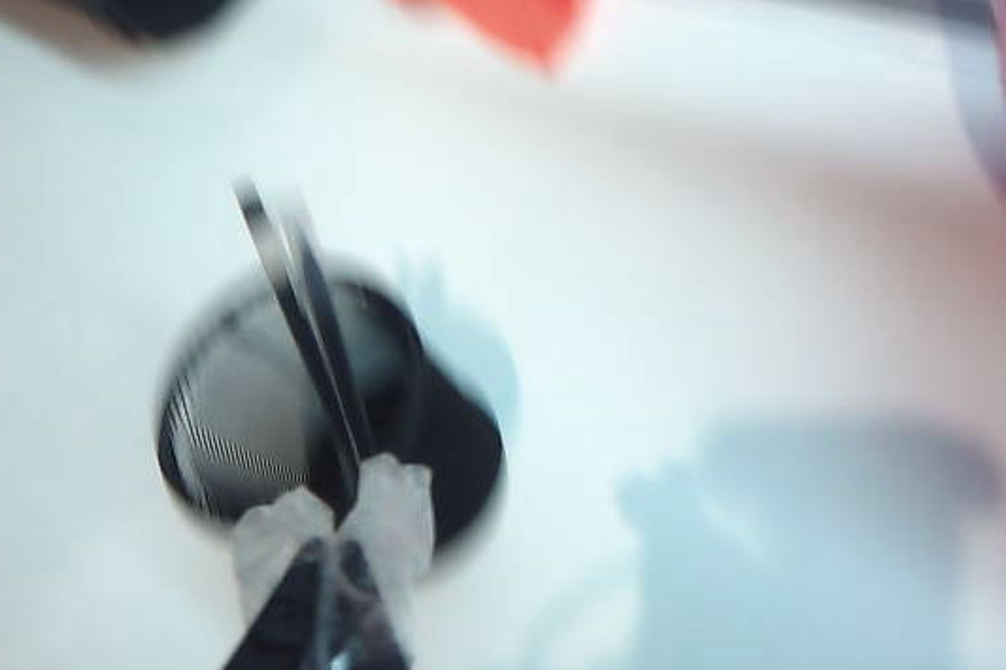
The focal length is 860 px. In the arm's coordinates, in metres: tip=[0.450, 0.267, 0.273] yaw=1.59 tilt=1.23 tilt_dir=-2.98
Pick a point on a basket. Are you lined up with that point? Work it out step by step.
Basket: at (234, 423)
Spot straight below the gripper: below the picture
Error right in the picture: about -0.104 m
Error up in the picture: about 0.086 m
Picture right, in the arm's axes = (cos(yaw), sin(yaw)) = (cos(1.59), sin(1.59)) = (-0.019, 1.000)
Picture up, in the arm's axes = (-sin(yaw), cos(yaw)) = (-1.000, -0.019)
Move = error right * picture right + error up * picture up = -0.104 * (-0.019, 1.000) + 0.086 * (-1.000, -0.019) = (-0.084, -0.106) m
Target = tip + move = (0.450, 0.267) + (-0.084, -0.106) = (0.366, 0.161) m
Length of the move = sqrt((-0.084)^2 + (-0.106)^2) = 0.135 m
Lined up (within 0.02 m)? 0.135 >= 0.02, so no
